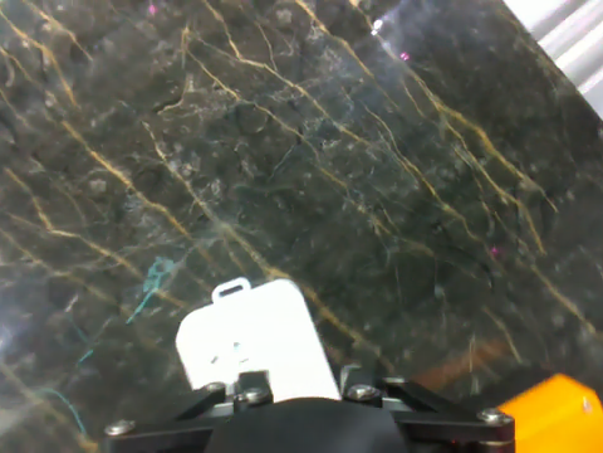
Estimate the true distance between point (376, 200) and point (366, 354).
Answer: approx. 9.6 cm
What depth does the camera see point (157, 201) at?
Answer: approx. 33.6 cm
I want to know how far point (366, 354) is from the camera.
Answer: approx. 35.5 cm
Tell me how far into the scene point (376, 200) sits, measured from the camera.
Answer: approx. 35.0 cm
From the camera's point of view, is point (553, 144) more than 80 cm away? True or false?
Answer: false
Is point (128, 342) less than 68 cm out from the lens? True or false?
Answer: true
